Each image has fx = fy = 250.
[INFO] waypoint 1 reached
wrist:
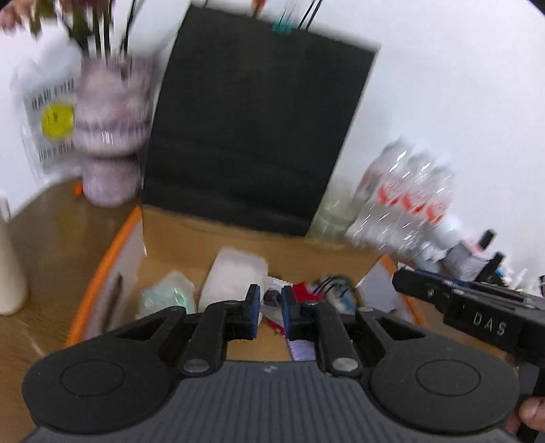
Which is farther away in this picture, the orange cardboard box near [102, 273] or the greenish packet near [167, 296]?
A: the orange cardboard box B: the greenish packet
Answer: B
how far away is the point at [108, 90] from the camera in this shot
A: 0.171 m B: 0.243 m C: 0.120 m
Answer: B
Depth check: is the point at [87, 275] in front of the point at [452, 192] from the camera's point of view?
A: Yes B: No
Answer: A
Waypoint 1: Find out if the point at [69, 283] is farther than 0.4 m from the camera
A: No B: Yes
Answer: A
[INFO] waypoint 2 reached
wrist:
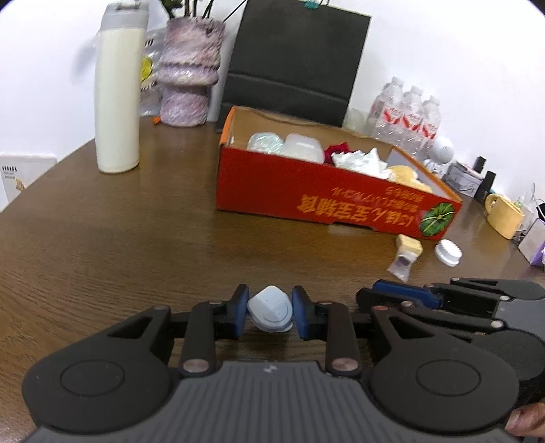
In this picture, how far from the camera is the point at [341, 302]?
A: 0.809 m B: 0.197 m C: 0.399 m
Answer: B
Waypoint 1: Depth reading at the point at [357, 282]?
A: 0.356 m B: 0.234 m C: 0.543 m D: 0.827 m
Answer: A
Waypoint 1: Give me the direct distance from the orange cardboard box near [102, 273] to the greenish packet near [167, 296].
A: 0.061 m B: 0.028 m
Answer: A
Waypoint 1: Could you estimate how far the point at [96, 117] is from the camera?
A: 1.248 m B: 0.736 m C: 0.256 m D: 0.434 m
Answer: C
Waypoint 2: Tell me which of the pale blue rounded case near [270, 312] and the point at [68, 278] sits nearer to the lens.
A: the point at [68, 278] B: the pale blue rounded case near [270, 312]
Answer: B
